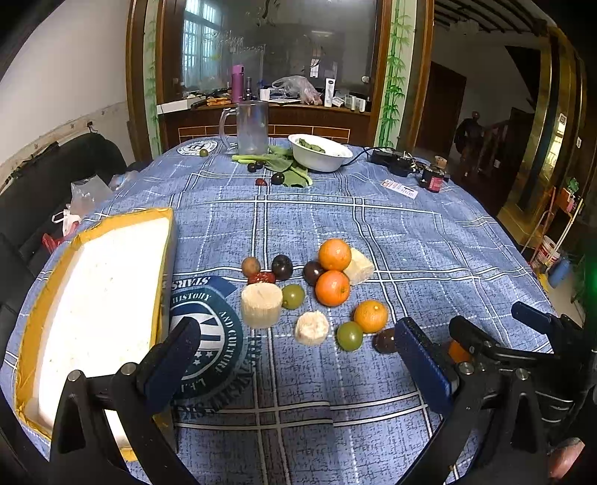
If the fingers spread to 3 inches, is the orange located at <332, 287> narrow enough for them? yes
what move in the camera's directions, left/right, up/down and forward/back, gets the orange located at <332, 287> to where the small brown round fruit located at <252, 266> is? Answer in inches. left by 3 inches, up by 1 inch, forward by 1 inch
